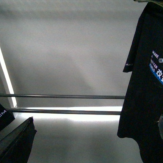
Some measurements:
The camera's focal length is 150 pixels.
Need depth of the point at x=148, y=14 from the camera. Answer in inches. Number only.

23.8

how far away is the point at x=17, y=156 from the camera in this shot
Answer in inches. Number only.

3.0

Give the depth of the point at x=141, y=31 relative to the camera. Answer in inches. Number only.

25.3

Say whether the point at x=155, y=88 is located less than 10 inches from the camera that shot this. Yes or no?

no

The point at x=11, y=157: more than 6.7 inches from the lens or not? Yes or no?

no

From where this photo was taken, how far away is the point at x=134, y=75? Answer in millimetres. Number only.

708

